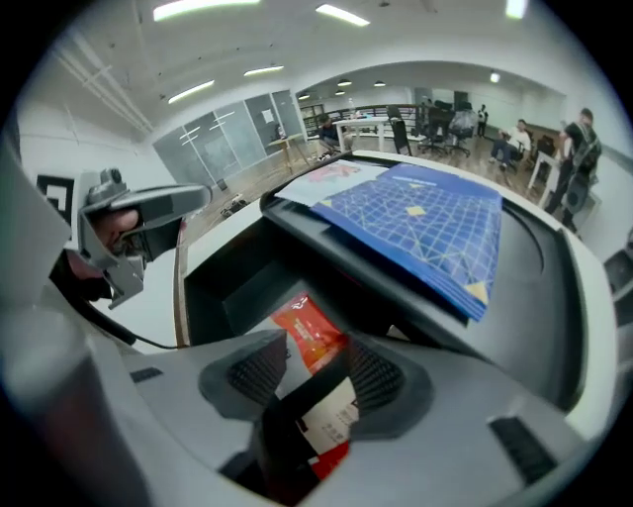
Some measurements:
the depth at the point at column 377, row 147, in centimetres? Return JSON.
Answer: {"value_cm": 289.4}
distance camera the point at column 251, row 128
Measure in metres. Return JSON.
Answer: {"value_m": 3.497}
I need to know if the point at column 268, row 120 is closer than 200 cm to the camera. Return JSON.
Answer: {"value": false}
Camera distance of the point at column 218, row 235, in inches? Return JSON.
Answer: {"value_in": 10.8}
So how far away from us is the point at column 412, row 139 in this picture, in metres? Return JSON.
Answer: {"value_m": 2.639}
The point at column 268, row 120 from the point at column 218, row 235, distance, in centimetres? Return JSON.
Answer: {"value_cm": 557.6}
